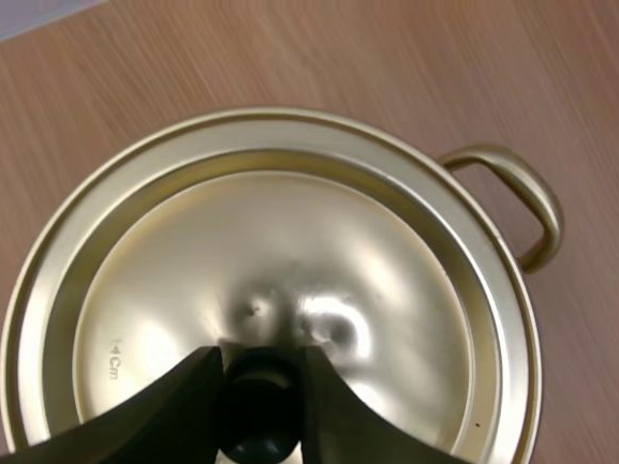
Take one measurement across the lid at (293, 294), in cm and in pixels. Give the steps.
True size ≈ 16.3 cm
Edge pixels: (27, 264), (533, 321)
Apparent size = √((533 - 27)² + (321 - 264)²) = 509 px
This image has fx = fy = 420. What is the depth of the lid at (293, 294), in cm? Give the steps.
Distance = focal length · true size / apparent size = 420 · 16.3 / 509 = 13.4 cm
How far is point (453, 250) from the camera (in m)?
0.135
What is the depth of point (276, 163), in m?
0.138
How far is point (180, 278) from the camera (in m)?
0.140
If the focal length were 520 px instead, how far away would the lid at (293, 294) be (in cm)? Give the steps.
Distance = focal length · true size / apparent size = 520 · 16.3 / 509 = 16.7 cm
